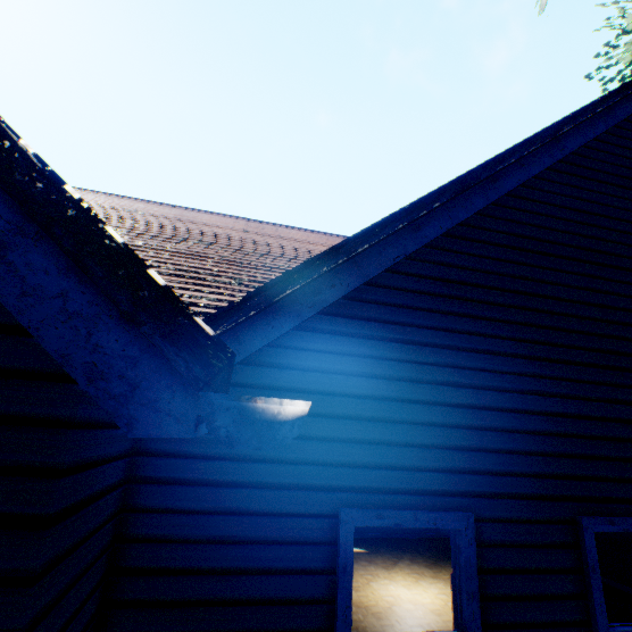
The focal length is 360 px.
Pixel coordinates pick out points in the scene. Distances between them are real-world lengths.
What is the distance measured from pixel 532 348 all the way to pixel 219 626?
3.25 metres

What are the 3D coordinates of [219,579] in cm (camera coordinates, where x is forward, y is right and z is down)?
(229, -61, 165)

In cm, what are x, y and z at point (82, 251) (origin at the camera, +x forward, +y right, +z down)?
(96, -63, -17)

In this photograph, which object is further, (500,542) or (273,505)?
(500,542)

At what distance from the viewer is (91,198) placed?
725cm

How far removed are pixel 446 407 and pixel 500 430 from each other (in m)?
0.52

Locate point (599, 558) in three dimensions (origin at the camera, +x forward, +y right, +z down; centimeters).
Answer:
(950, 722, 618)

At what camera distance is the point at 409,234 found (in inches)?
115

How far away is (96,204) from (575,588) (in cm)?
841

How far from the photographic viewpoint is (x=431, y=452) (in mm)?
2864

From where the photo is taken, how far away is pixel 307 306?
253 cm

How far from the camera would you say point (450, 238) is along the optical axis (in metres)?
3.54

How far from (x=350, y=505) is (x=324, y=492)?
0.21m

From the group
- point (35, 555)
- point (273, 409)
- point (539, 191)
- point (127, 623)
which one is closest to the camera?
point (273, 409)

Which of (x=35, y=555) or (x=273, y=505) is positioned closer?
(x=35, y=555)

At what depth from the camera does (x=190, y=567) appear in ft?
7.45

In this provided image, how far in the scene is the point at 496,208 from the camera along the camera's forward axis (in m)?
3.79

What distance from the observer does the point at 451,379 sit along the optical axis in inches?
122

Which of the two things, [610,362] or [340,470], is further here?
[610,362]

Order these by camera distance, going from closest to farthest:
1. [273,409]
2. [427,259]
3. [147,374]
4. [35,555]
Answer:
1. [273,409]
2. [147,374]
3. [35,555]
4. [427,259]

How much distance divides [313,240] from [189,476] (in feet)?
20.2

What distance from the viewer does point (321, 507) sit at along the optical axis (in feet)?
8.39

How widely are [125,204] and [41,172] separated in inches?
292
